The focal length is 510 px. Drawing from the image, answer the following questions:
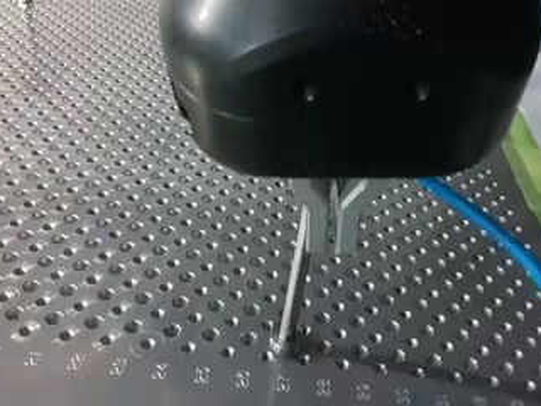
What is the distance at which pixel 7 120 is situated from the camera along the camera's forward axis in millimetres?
425

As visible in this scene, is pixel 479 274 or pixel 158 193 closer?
pixel 479 274

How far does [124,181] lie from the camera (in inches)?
14.68

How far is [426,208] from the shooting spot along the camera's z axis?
1.271 feet

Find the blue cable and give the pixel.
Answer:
(538, 279)

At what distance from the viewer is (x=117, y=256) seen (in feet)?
1.019

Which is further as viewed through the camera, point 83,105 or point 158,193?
point 83,105

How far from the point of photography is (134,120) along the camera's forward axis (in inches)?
17.61

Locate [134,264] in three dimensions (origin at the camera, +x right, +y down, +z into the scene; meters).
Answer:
(-0.080, 0.036, 0.306)

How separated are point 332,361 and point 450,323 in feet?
0.262

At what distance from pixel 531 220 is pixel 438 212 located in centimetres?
7.4

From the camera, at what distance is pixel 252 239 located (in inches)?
13.26

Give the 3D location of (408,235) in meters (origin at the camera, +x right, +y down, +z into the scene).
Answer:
(0.097, 0.023, 0.357)

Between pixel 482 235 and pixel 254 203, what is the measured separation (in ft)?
0.547

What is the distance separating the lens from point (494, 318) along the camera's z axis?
0.988ft

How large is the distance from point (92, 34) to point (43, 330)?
42.6 centimetres

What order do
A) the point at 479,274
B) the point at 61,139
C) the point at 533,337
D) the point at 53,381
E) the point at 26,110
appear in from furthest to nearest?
the point at 26,110 → the point at 61,139 → the point at 479,274 → the point at 533,337 → the point at 53,381

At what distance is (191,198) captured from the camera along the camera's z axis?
0.365 metres
